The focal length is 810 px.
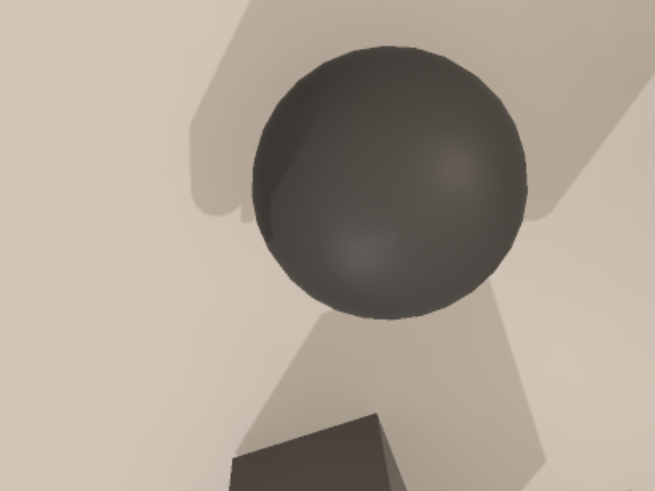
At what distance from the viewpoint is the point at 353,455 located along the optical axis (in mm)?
156

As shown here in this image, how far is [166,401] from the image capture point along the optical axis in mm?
165

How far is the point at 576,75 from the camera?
145 mm

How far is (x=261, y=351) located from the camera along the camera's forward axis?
0.16 metres

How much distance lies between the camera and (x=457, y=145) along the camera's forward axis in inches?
4.30

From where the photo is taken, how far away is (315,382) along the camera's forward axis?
16.5cm

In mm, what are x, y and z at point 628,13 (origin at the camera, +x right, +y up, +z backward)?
(52, 40, -142)

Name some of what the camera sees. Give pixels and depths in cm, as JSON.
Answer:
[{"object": "ball", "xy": [390, 183], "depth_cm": 10.7}]

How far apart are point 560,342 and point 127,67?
0.325 feet

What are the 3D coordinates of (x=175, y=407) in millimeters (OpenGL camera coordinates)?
(-31, -34, -166)

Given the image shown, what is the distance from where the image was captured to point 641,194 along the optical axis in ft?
0.51

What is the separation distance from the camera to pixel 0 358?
0.16 metres
